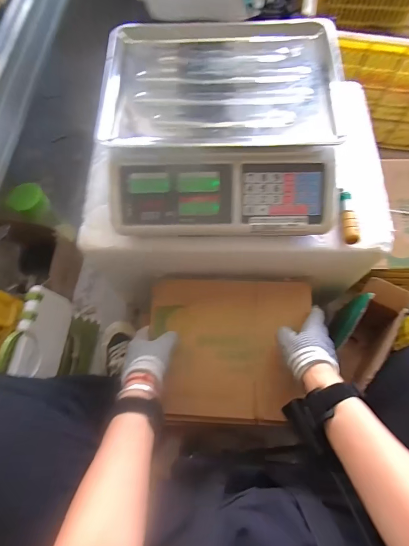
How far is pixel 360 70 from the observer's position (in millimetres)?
753

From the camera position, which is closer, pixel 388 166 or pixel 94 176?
pixel 94 176

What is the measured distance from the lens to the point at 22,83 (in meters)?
0.602

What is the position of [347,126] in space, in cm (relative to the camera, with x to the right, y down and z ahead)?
(25.4, -26.0, 57.1)

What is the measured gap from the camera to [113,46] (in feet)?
1.626

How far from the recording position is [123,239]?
0.497m

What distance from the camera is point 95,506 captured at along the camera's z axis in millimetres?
308

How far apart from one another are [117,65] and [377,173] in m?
0.451

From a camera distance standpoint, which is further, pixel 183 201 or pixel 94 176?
pixel 94 176

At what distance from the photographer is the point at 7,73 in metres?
0.570

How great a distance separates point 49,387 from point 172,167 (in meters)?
0.338

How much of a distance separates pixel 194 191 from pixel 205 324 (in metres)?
0.229

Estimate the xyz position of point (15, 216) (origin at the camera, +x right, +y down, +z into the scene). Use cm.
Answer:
(-43.3, -13.0, 73.5)

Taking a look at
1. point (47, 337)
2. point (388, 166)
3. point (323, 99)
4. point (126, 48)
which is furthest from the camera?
point (388, 166)

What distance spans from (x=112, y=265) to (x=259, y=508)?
1.296 feet

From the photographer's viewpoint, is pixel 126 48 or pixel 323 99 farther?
pixel 126 48

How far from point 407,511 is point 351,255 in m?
0.334

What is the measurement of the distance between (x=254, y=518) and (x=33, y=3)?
91.8 cm

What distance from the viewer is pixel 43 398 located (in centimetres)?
37.5

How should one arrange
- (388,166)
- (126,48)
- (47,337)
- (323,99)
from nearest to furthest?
1. (323,99)
2. (126,48)
3. (47,337)
4. (388,166)

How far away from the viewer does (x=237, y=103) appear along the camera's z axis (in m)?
0.467

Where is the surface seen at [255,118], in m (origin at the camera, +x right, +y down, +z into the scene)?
(0.072, -0.219, 0.454)

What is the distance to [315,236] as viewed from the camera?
1.647ft
